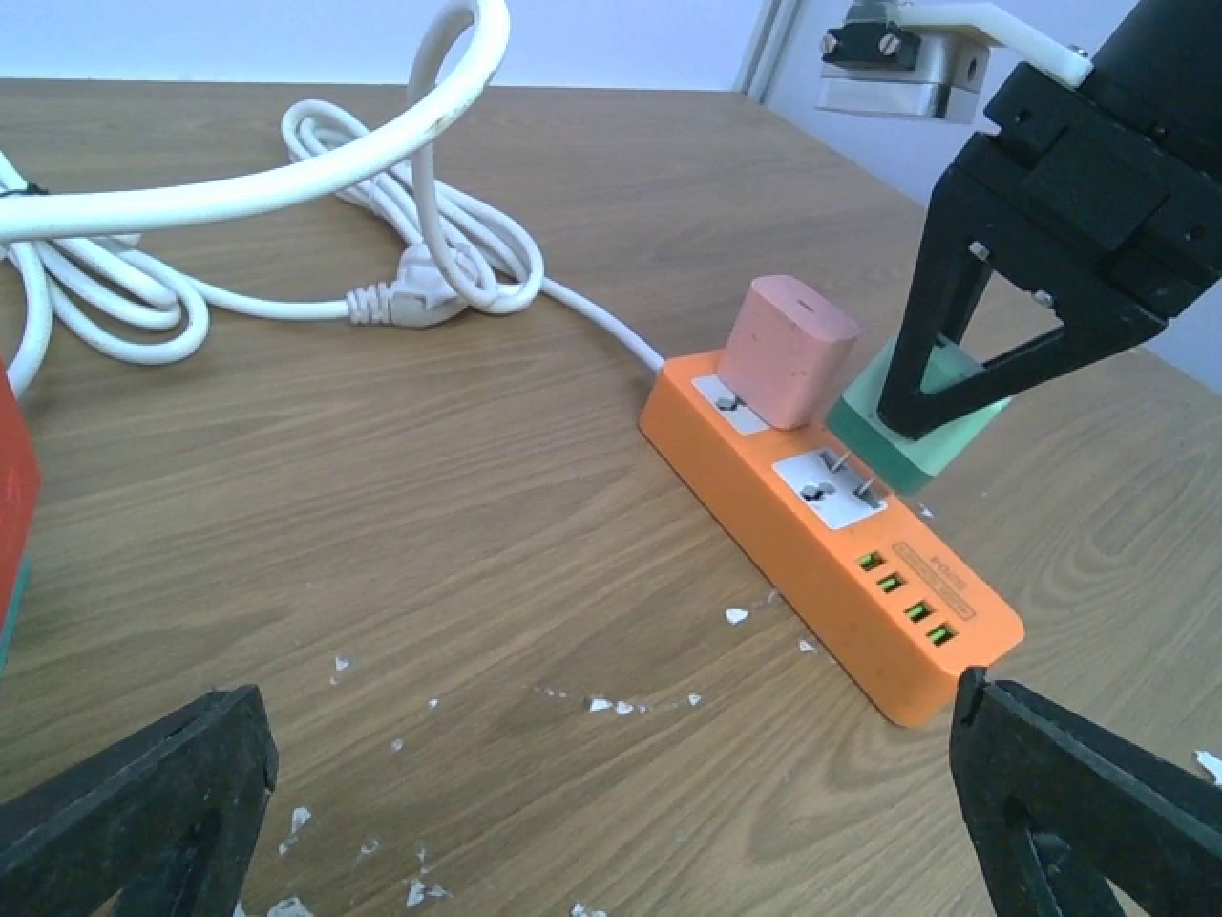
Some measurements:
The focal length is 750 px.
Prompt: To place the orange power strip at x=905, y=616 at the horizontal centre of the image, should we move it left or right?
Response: left

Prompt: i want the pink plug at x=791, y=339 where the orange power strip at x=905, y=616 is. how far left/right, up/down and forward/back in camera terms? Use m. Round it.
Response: right 0.03m / down 0.09m / back 0.03m

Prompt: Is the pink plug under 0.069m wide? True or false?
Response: true

